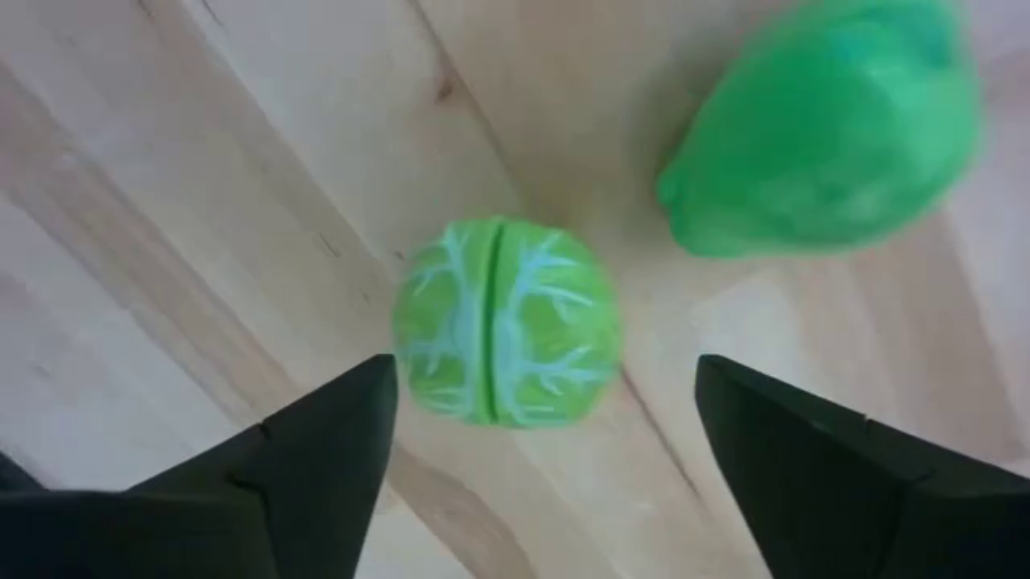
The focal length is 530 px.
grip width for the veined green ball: 4.8 cm.
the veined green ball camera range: 10.1 cm.
